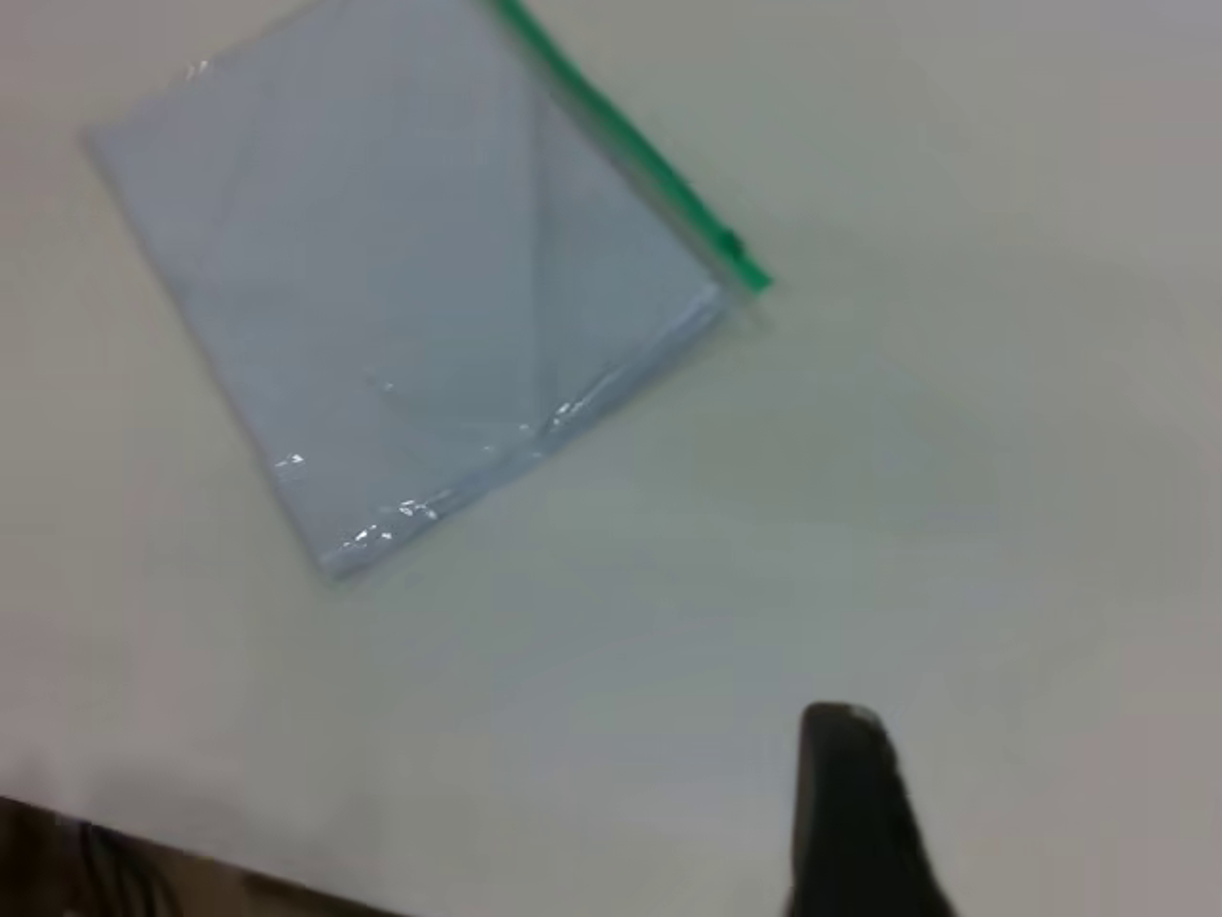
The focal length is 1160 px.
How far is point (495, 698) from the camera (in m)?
0.478
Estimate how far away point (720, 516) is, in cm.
49.6
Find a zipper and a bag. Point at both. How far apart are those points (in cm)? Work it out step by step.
Zipper: at (621, 144), depth ≈ 58.0 cm
Bag: at (419, 287), depth ≈ 56.2 cm
Gap in the image plane ≈ 12.3 cm
Depth gap = 58.0 − 56.2 = 1.8 cm
Total distance = √(gap in the image plane² + depth gap²) = √(12.3² + 1.8²) = 12.4 cm
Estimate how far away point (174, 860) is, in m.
0.468
